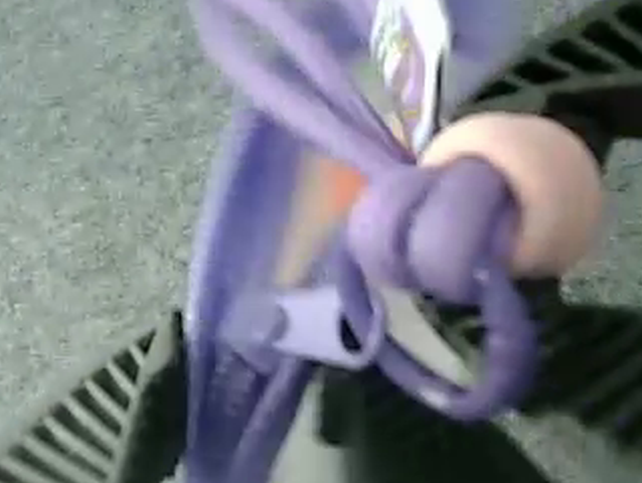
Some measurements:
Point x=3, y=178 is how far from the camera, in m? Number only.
0.421
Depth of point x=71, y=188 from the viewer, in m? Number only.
0.410
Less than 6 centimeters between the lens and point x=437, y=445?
no
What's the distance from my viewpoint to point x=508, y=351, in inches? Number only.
3.5
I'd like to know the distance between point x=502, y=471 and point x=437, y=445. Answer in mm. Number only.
8
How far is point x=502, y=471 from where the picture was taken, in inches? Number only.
3.8
